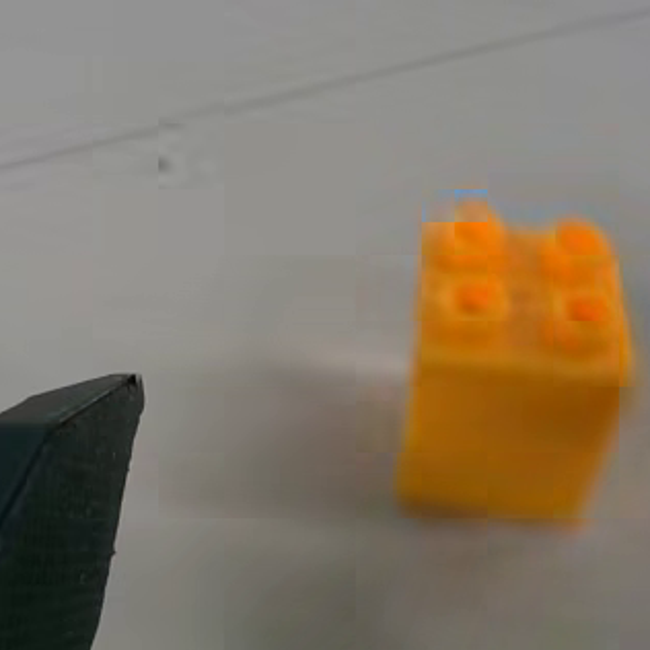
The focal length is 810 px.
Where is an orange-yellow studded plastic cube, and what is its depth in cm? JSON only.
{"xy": [515, 365], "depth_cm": 11.7}
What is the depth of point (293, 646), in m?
0.116
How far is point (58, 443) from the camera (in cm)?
7.5
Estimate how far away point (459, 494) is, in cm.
13.6
